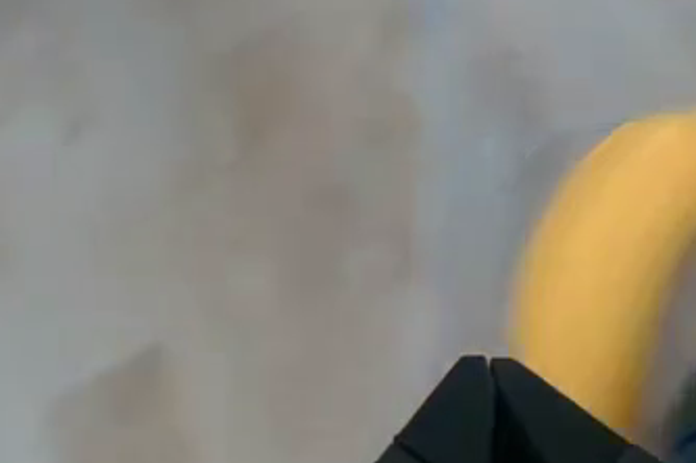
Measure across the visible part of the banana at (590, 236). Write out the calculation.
True size ~ 3.4 cm
Edge pixels: (542, 217), (677, 271)
Size in the image = sqrt((677 - 542)**2 + (271 - 217)**2) = 145 px
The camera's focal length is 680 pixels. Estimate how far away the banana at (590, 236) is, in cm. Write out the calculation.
Distance from the camera = focal length * true size / size in the image = 680 * 3.4 / 145 = 15.9 cm
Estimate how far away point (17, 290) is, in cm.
23.3
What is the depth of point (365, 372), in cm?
19.6
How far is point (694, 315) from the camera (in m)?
0.180
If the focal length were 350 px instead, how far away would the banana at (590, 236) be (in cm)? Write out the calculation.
Distance from the camera = focal length * true size / size in the image = 350 * 3.4 / 145 = 8.2 cm
